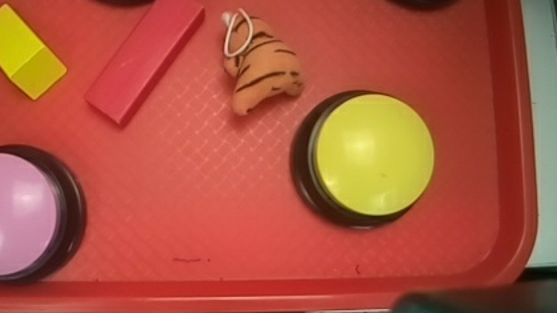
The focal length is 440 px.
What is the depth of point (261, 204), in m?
0.282
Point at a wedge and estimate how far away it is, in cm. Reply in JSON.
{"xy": [19, 49], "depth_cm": 26.1}
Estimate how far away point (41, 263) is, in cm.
25.3
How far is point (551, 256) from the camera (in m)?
0.293
